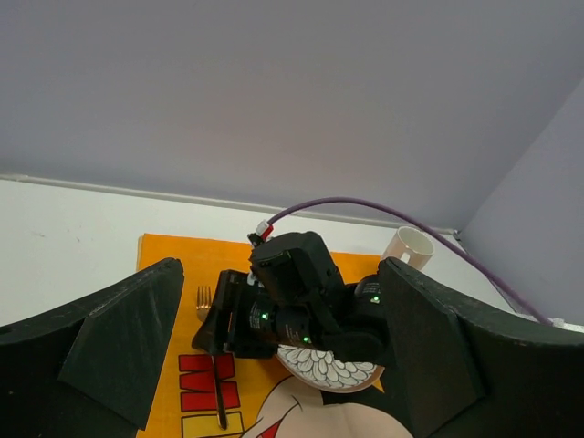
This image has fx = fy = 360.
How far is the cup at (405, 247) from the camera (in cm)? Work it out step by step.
Physical size ~ 7.9 cm
Edges: (391, 239), (427, 261)
Apparent size = sqrt((427 - 391)**2 + (261 - 239)**2) = 42 px
Distance = focal length * physical size / apparent size = 360 * 7.9 / 42 = 67.7 cm
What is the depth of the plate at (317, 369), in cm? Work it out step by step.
Physical size ~ 14.7 cm
Edges: (278, 357), (372, 384)
Apparent size = sqrt((372 - 278)**2 + (384 - 357)**2) = 98 px
Distance = focal length * physical size / apparent size = 360 * 14.7 / 98 = 54.0 cm
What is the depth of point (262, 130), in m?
0.71
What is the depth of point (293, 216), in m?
0.83
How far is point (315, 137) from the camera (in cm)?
74.4
